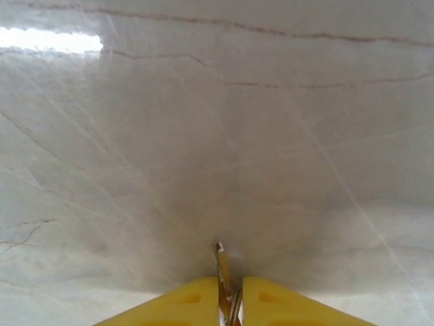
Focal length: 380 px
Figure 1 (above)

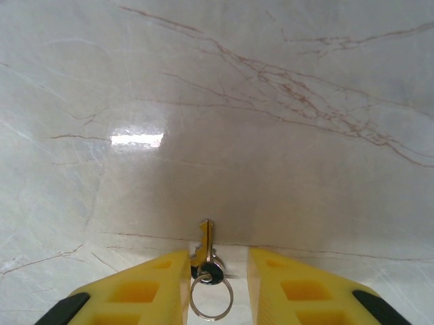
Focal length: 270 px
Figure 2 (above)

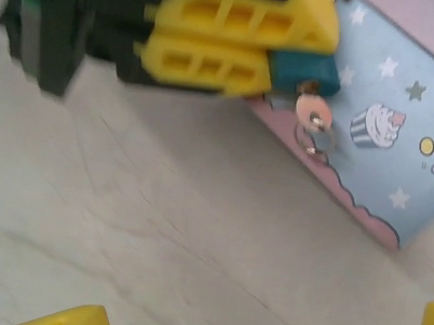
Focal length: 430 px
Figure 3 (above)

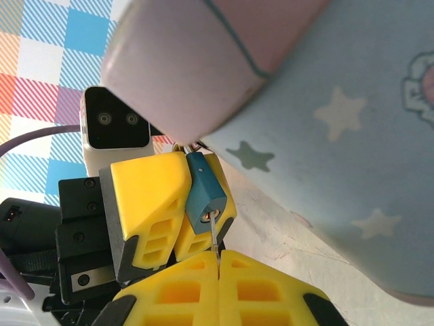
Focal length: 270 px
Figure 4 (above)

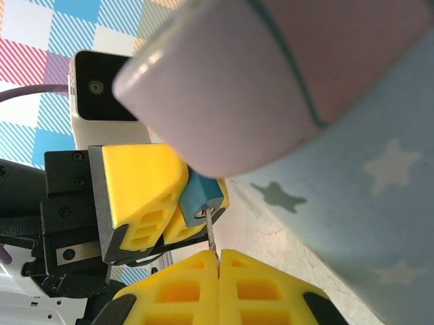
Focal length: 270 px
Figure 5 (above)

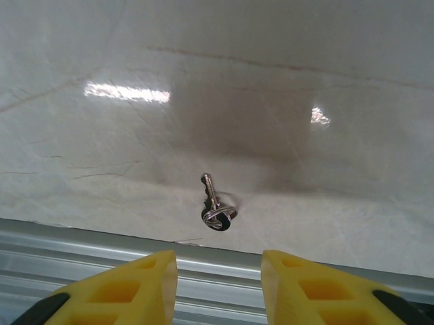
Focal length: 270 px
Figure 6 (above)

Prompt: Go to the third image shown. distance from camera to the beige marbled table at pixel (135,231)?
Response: 23.5cm

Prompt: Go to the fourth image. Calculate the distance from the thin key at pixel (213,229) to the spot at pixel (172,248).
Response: 2.8cm

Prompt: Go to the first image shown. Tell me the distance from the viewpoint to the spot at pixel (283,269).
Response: 8.8cm

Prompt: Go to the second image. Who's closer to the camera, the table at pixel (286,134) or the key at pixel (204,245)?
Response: the table

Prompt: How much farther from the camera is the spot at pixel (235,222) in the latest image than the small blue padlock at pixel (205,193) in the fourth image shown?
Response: 2.4cm

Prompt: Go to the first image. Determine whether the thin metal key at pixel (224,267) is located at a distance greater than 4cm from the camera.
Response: yes

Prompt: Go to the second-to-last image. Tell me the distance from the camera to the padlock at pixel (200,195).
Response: 9.6cm

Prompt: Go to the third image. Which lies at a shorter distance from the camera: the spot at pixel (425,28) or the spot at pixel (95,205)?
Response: the spot at pixel (425,28)

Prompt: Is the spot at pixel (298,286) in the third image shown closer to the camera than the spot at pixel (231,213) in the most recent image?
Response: no

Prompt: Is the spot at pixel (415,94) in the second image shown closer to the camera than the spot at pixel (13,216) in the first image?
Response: yes

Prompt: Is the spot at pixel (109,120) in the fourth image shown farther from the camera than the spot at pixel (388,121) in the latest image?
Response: yes

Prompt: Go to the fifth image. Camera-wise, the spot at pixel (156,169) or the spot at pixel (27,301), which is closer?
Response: the spot at pixel (156,169)

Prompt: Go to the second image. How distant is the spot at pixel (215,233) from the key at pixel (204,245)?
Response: 0.7cm

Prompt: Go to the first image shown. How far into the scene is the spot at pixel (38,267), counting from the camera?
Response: 9.0cm

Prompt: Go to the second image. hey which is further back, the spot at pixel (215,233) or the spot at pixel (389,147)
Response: the spot at pixel (215,233)

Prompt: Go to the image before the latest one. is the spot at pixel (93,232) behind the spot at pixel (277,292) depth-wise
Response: yes

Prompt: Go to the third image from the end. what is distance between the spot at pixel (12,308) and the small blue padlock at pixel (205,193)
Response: 25.1cm

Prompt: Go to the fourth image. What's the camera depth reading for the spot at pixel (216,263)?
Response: 7.9cm

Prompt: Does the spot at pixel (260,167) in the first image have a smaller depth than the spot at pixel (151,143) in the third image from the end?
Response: yes

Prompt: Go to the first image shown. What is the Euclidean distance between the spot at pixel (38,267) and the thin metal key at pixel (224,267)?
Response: 4.4cm

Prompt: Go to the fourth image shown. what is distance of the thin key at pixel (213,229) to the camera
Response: 11.1cm

